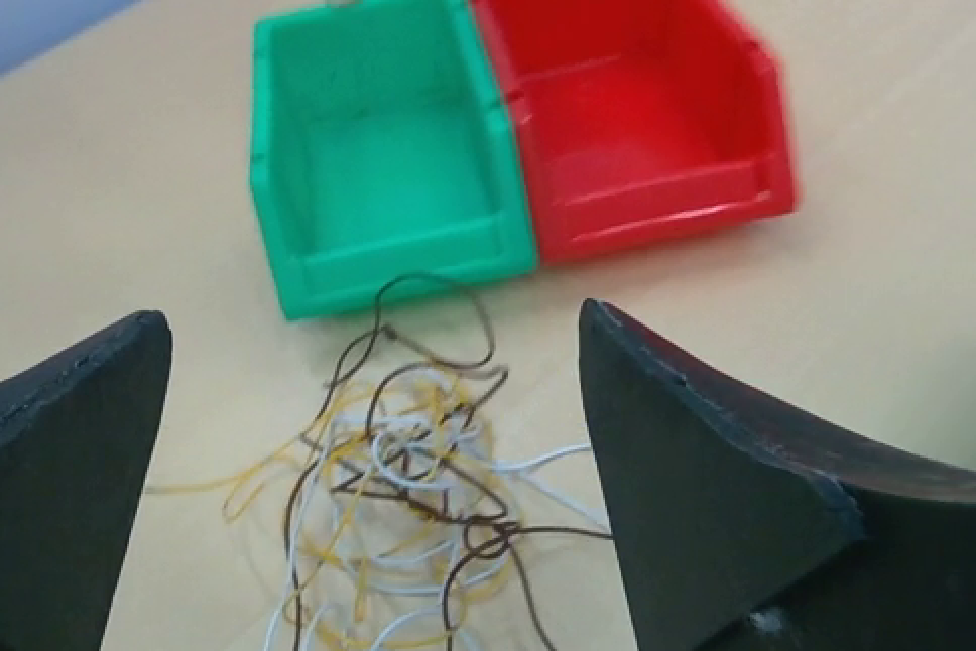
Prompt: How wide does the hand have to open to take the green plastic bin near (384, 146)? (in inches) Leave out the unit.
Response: 4.7

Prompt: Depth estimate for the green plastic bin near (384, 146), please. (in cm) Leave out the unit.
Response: 47.7

